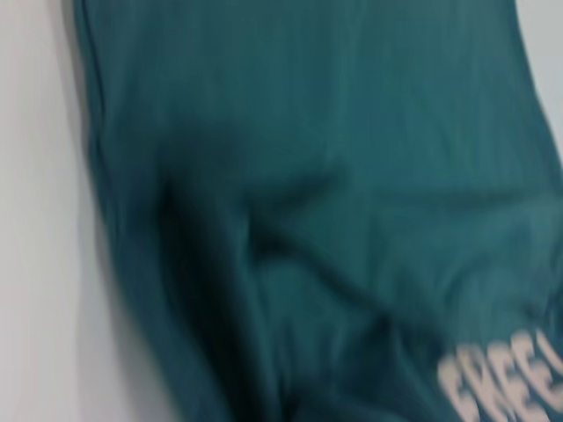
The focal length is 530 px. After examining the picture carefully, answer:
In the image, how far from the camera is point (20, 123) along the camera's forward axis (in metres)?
0.19

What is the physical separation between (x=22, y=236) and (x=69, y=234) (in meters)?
0.02

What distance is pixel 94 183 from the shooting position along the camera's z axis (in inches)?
8.00

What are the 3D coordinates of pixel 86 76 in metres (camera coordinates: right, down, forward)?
(-0.074, -0.054, 0.212)

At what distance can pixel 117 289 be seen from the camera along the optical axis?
19.9 centimetres

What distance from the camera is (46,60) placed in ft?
0.67

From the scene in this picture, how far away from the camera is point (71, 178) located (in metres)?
0.20

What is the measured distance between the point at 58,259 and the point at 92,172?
3.7 cm

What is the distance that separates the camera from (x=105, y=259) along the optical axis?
19.8cm

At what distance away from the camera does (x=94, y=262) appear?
0.19 meters

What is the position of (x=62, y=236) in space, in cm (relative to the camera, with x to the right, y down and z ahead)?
(-7.4, 0.8, 18.9)

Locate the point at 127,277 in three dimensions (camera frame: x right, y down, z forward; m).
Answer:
(-0.055, 0.024, 0.201)

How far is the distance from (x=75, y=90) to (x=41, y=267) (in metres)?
0.07

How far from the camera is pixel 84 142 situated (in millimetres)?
204

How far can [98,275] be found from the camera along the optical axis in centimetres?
19.4
